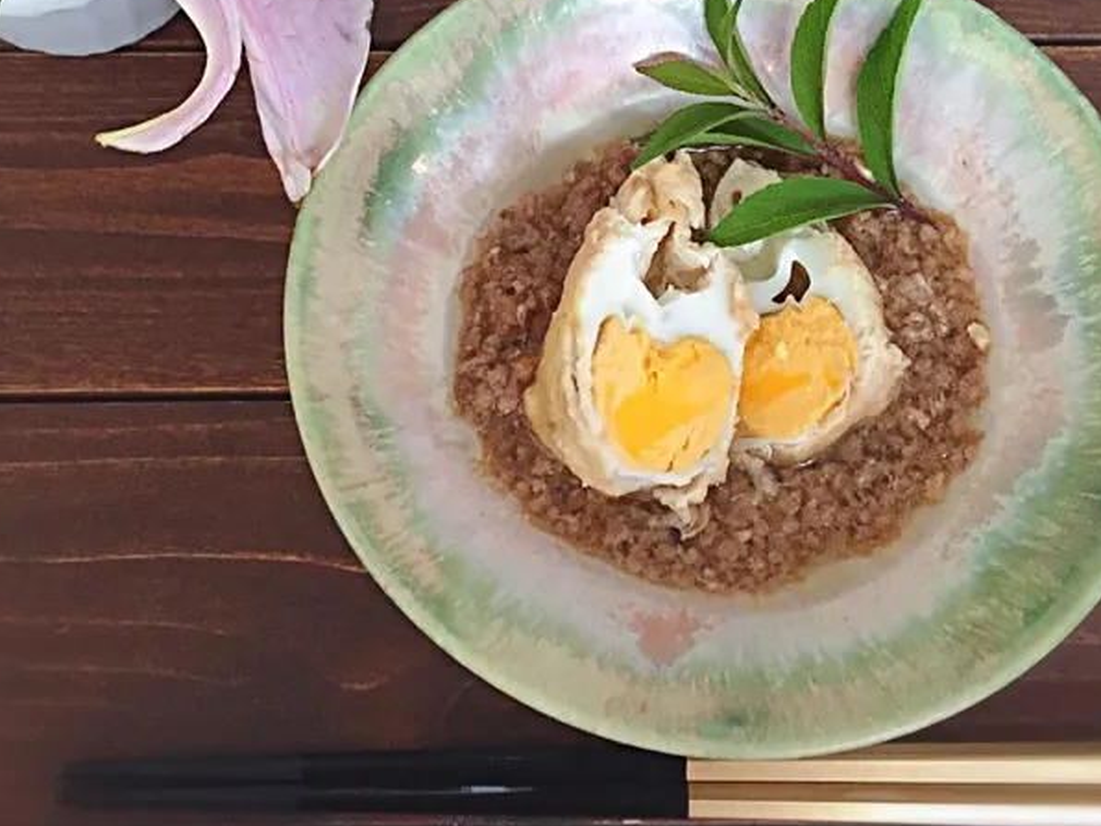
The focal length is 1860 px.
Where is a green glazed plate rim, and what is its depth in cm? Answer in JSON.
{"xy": [743, 730], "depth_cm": 34.6}
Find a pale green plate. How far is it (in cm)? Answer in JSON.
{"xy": [846, 614], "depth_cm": 35.9}
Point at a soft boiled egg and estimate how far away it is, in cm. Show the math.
Position in the image: (647, 346)
Endpoints: (629, 494), (662, 161)
Span in the image = √((662 - 629)² + (494 - 161)²) = 335 px
Real span ≈ 6.4 cm
Depth = focal length · real span / span in the image = 1860 · 6.4 / 335 = 35.5 cm
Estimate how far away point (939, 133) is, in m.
0.38
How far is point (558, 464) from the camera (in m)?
0.37
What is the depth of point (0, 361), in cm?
38.4
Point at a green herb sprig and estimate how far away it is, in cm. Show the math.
Position in the image: (780, 130)
Endpoints: (654, 56), (928, 218)
Span in the image = √((928 - 654)² + (218 - 56)²) = 318 px
Real span ≈ 6.1 cm
Depth = focal length · real span / span in the image = 1860 · 6.1 / 318 = 35.7 cm
